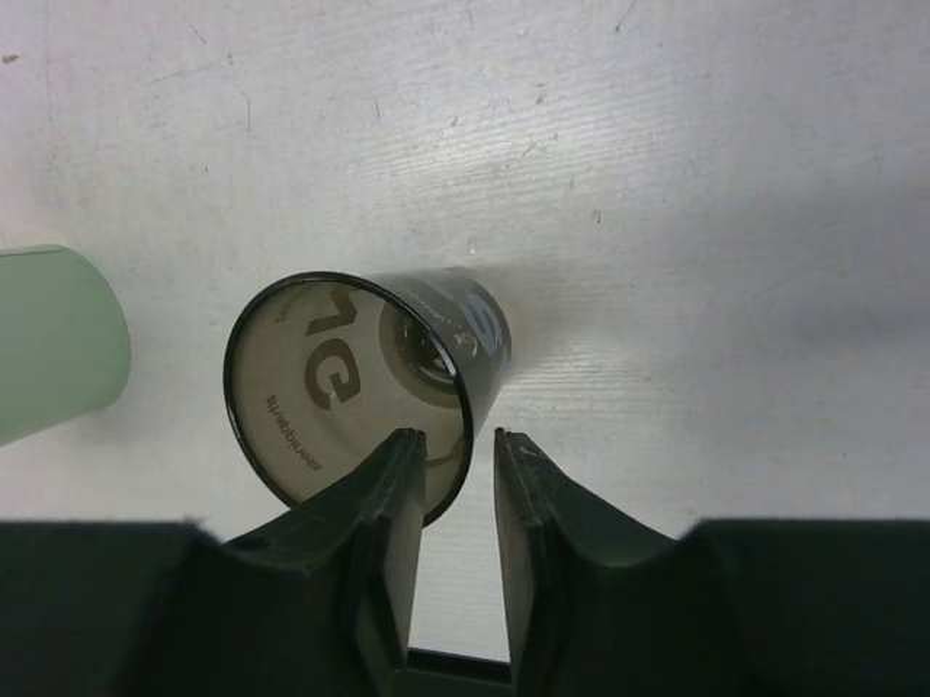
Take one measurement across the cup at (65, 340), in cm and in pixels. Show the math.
True size ≈ 9.7 cm
Opposite edges: (65, 249), (65, 420)
Size in the image = 420 − 249 = 171 px
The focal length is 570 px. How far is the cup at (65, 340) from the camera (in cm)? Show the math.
Depth = focal length × true size / size in the image = 570 × 9.7 / 171 = 32.3 cm
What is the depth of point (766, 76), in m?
0.20
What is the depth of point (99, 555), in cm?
3.2
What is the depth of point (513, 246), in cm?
24.1
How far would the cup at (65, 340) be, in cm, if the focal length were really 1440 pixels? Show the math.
Depth = focal length × true size / size in the image = 1440 × 9.7 / 171 = 81.7 cm
